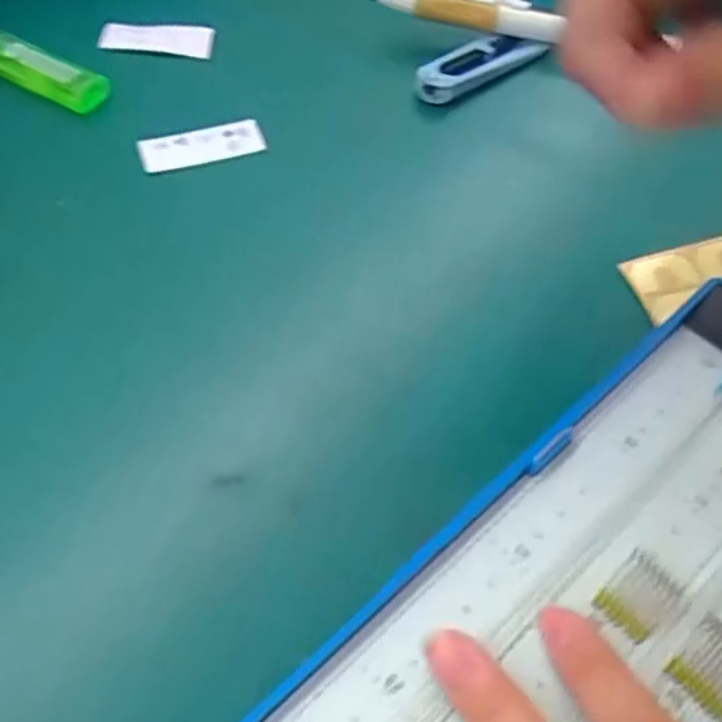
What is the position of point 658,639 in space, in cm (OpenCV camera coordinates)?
(7.8, 7.3, 19.8)

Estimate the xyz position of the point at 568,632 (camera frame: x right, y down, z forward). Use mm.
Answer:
(53, 69, 192)

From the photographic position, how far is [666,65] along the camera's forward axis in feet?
0.547

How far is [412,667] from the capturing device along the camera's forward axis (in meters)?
0.193

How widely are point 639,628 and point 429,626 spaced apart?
0.056 metres

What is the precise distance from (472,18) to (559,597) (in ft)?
0.821

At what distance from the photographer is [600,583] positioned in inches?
8.13

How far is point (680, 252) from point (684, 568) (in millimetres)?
124

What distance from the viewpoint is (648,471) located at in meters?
0.227

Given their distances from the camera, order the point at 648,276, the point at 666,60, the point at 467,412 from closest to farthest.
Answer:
the point at 666,60
the point at 648,276
the point at 467,412

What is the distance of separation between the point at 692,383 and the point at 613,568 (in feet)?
0.239

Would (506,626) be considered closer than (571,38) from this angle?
No

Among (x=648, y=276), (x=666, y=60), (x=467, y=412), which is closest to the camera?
(x=666, y=60)

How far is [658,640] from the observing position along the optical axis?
0.649 ft

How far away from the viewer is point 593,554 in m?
0.211

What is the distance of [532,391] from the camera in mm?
529

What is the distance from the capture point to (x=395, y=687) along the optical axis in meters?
0.190

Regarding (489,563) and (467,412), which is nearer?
(489,563)

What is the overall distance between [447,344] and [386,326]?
0.047 meters

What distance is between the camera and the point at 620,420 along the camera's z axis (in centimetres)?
23.7

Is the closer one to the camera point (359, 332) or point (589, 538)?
point (589, 538)

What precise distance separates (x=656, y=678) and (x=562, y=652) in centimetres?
2.7

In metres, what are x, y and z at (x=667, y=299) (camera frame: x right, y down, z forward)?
(0.110, -0.022, 0.269)
